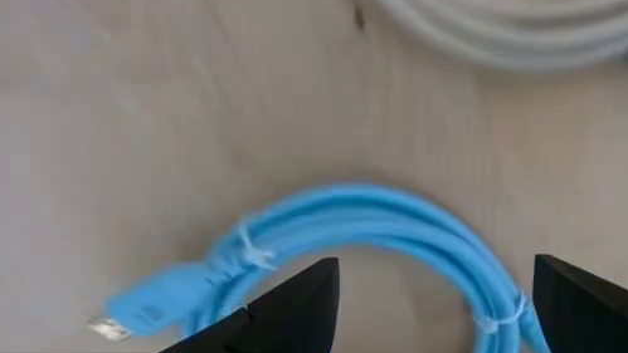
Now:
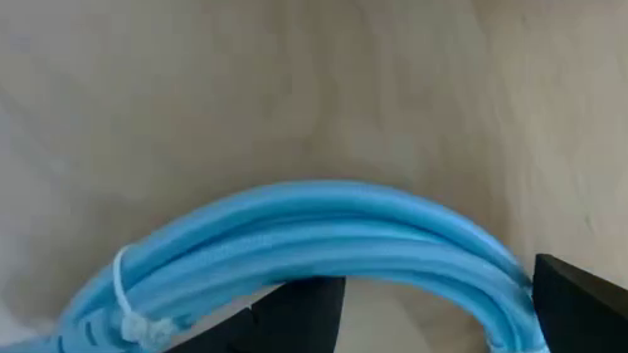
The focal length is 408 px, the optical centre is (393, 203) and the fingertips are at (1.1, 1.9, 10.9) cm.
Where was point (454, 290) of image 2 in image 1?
[448, 265]
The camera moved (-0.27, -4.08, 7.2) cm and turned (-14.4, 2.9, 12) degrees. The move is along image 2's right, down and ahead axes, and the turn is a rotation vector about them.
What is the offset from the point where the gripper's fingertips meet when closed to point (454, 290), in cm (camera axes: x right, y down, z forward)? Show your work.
Match in image 1: (448, 265)
Lens distortion: small
Corrected for the turn = (448, 265) rotated by (14.4, -2.9, -12) degrees = (428, 152)
Parallax in y = 152 - 290 = -138 px
Pixels from centre = 152 - 203 = -51 px
Depth = (focal length * move down - pixels from centre * move ahead) / parallax = (408 * (-4.08) - (-51) * 7.2) / (-138) = (-1664.64 - (-367.2)) / (-138) = -1297.44 / (-138) = 9.4 cm
Right of the camera = (x - centre x) * depth / focal length = (454 - 393) * 9.4 / 408 = 1.4 cm
Down from the camera = (y - centre y) * depth / focal length = (290 - 203) * 9.4 / 408 = 2.0 cm
From the fingertips = (right, down, depth) - fingertips = (1.4, 2.0, 9.4) - (1.1, 1.9, 10.9) = (0.3, 0.1, -1.5) cm
Between the fingers? yes
